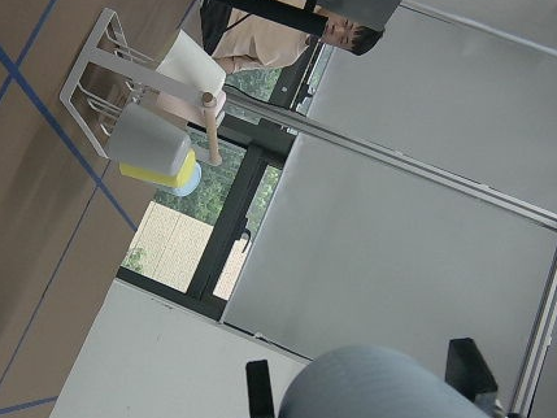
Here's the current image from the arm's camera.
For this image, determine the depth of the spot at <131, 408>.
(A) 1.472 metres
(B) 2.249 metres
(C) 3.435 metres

(B)

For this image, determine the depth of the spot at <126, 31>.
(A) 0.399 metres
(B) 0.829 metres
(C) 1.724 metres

(B)

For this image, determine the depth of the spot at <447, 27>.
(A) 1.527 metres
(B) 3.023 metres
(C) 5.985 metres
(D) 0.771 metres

(B)

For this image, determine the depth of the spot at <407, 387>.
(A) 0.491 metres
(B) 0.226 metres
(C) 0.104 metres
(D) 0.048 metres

(B)

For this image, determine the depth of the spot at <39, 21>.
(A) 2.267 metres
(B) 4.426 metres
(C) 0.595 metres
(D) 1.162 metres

(C)

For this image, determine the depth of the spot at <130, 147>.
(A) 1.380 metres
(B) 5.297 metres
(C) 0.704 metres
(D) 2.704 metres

(C)

